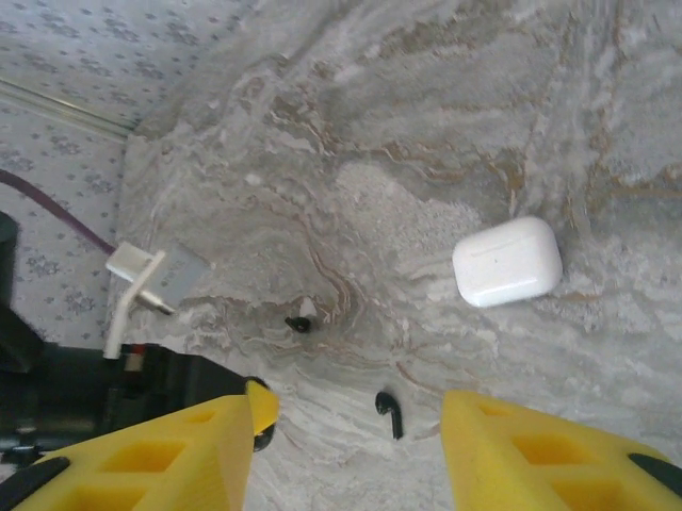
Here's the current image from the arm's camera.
How far does the spot at x=182, y=386 lie from the point of view of this shot?
0.230 meters.
How far from the camera would you say the spot at x=139, y=204 is?
0.708 meters.
The spot at x=615, y=20 is how far from the camera?
0.232 meters.
Where along the depth axis is the spot at x=487, y=446, counting from the camera?
0.067 meters.
